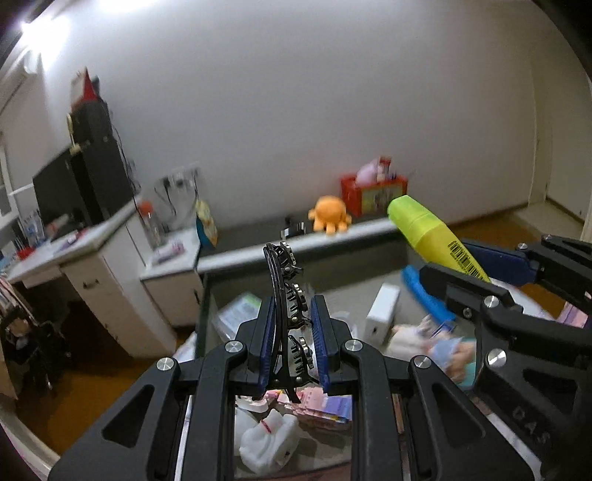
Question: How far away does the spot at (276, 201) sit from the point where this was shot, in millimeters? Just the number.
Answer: 1248

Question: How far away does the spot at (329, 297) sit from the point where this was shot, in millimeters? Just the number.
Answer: 281

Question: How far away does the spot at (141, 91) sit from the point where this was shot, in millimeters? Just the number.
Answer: 793

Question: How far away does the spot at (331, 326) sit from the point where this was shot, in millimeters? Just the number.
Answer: 92

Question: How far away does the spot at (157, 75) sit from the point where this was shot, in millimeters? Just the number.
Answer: 772

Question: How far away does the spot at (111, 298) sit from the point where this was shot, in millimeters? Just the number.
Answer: 745

